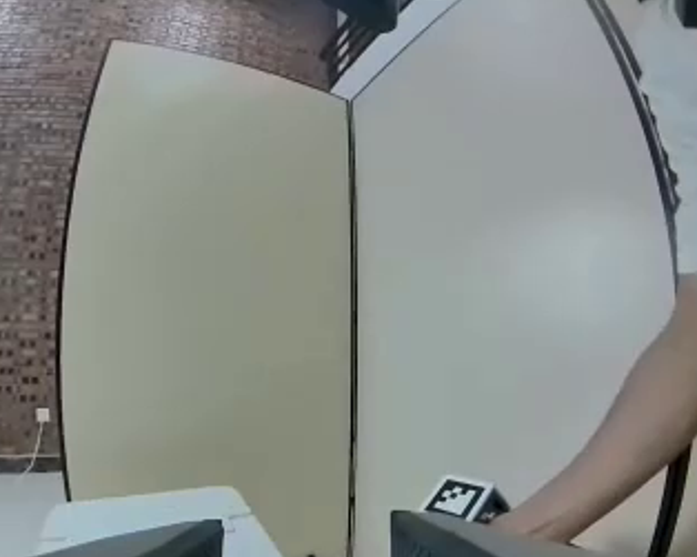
The point at (54, 180) appears at a camera distance of 70.6 in.
From the lens, the point at (180, 407) is about 29.5 in away.
The estimated depth of the point at (58, 245) from the camera is 68.6 in.
The camera sees the point at (112, 191) at a depth of 30.0 in.
A straight line from the point at (298, 413) to the point at (54, 180) would be 90.9 in long.
